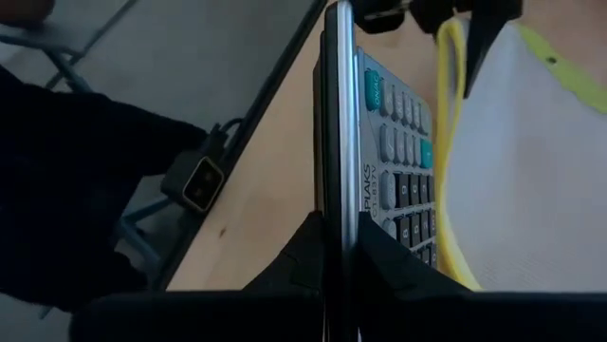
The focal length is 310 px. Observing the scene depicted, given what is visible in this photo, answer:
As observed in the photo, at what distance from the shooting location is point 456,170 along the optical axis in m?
0.293

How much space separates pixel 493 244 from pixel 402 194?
0.576ft

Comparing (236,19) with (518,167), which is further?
(236,19)

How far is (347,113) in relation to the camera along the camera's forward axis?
0.088m

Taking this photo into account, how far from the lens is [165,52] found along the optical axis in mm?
1803

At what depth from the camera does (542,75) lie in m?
0.334

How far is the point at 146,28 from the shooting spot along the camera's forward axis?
194.2 cm

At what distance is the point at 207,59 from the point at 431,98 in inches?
64.20

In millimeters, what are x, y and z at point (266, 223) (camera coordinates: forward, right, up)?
(301, -37, -50)

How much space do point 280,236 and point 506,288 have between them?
0.192 m

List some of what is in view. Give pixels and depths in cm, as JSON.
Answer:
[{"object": "silver-edged plastic calculator", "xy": [379, 153], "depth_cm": 12.6}]

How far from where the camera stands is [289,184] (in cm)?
31.7

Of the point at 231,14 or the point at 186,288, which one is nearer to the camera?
the point at 186,288

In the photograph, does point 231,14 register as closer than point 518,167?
No

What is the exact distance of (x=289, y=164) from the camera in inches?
12.92

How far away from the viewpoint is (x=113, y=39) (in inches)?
76.21

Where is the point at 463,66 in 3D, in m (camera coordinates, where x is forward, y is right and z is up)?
(0.235, 0.122, 0.081)

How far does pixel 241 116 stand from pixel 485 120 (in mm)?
265
